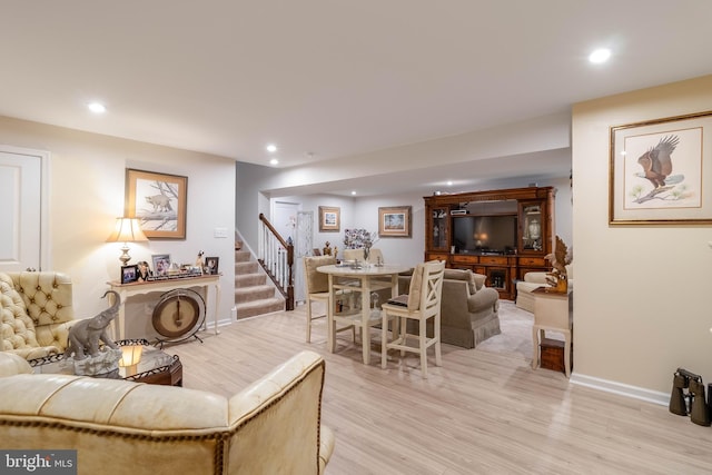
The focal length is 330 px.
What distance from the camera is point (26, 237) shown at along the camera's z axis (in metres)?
3.36

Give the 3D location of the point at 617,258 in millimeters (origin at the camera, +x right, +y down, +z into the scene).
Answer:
(2189, 177, 2787)

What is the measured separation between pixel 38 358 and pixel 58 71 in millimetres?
2012

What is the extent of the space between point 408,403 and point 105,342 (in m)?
2.14

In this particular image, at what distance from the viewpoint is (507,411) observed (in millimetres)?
2492

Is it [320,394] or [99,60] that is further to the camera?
[99,60]

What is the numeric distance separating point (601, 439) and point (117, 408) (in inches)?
107

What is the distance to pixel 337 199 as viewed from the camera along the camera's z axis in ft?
28.7

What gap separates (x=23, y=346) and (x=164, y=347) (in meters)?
1.58

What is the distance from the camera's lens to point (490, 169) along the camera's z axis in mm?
4250

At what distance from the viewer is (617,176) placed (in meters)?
2.76

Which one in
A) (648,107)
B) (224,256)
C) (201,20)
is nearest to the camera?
(201,20)

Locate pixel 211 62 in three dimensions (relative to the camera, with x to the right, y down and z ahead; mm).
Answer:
(-980, -1188, 2270)

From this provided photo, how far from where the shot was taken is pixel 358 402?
2.65 metres

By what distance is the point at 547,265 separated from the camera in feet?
19.9

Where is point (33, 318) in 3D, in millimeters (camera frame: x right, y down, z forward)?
(-2663, 671, 2758)

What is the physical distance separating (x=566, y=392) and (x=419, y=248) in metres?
5.55

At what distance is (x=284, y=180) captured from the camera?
5777mm

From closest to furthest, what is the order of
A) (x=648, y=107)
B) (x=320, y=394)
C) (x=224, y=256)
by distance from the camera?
(x=320, y=394), (x=648, y=107), (x=224, y=256)

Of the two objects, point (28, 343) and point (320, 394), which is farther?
point (28, 343)

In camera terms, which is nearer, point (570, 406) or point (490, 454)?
point (490, 454)

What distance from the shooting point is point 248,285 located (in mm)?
5855

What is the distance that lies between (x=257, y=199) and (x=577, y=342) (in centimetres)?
532
